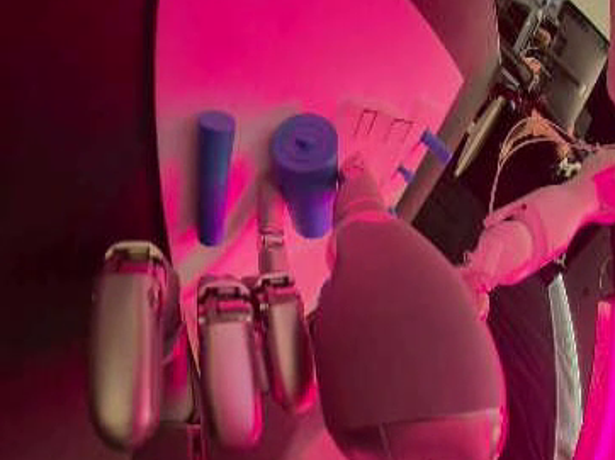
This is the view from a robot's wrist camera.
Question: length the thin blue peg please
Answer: Probably 1.9in.

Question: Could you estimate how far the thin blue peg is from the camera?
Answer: About 3.2in.

